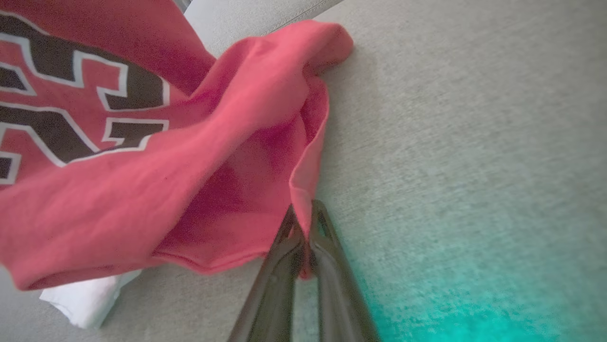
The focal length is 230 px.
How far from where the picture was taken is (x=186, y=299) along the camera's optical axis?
113 millimetres

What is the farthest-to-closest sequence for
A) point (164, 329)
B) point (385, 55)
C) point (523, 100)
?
point (385, 55) > point (164, 329) > point (523, 100)

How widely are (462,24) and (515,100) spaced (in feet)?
0.21

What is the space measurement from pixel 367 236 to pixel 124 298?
0.475ft

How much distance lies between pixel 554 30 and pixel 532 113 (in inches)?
2.06

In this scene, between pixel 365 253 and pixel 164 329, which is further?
pixel 164 329

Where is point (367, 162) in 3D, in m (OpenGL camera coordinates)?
(0.029, 0.012, -0.107)

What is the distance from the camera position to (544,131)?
0.08 metres

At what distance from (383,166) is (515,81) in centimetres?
6.4

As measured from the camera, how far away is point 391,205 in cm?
9.3

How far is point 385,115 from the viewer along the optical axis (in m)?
0.12

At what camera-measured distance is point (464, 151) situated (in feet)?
0.29

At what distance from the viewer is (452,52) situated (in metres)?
0.12

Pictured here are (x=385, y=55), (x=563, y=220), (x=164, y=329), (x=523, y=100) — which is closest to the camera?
(x=563, y=220)

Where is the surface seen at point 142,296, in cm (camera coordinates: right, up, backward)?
(-9.1, -6.0, -12.8)

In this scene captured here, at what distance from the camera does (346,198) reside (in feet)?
0.34

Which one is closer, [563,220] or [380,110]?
[563,220]

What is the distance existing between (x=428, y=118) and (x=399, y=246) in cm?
6.0

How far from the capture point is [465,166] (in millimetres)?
87

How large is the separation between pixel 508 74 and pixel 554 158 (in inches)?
1.75

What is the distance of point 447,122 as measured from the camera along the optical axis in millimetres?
99

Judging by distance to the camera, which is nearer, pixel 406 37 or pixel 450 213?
pixel 450 213

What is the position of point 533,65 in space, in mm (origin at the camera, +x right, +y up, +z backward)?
(97, 52, -93)
